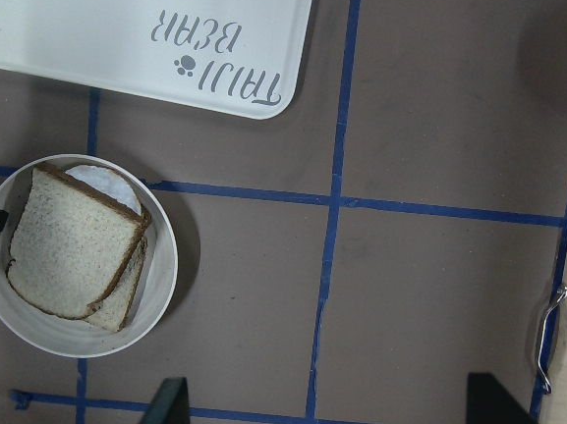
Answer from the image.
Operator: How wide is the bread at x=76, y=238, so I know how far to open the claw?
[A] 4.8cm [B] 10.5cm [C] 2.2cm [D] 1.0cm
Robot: [B] 10.5cm
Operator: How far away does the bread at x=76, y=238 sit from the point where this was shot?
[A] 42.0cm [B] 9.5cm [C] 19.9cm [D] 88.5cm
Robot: [A] 42.0cm
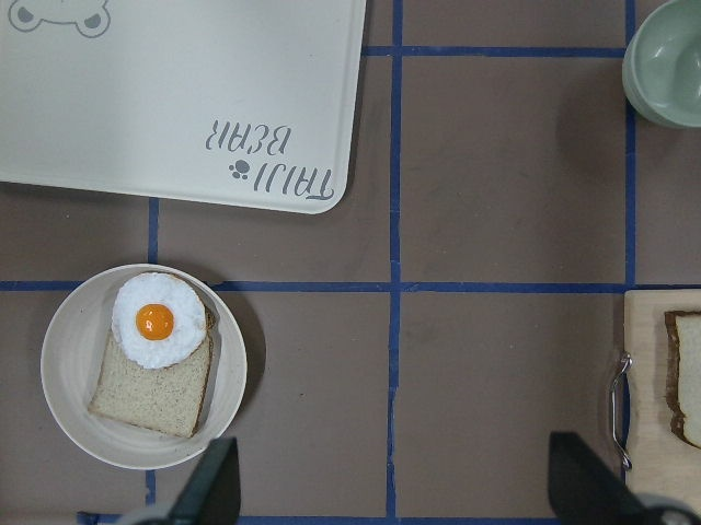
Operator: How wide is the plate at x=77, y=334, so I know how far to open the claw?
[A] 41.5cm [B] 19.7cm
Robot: [B] 19.7cm
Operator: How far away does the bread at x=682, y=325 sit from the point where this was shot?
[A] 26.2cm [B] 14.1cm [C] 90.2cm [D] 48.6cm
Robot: [D] 48.6cm
